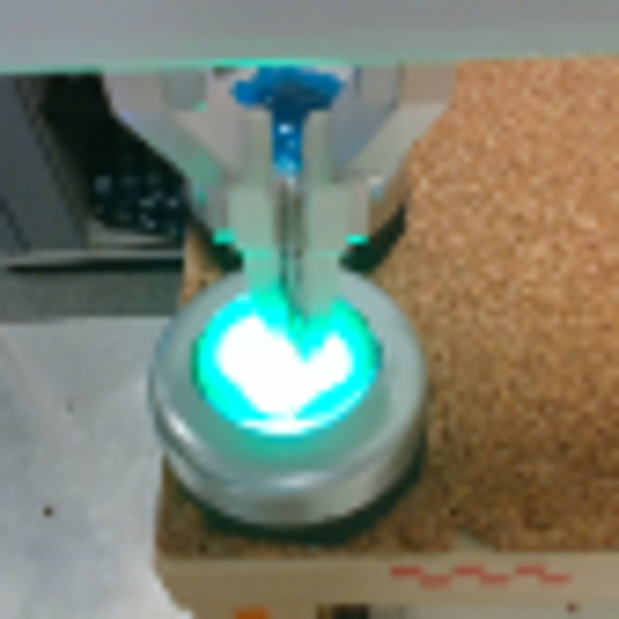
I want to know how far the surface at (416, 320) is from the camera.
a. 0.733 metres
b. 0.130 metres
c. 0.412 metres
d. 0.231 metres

d.

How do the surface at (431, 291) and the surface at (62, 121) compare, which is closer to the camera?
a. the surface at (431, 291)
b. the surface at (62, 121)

a.

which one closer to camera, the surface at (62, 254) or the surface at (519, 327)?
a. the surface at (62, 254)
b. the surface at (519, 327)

b.

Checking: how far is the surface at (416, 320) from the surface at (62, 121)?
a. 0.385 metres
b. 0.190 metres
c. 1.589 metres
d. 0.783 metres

c.

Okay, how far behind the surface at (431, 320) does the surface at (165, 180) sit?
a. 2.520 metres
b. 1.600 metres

b.

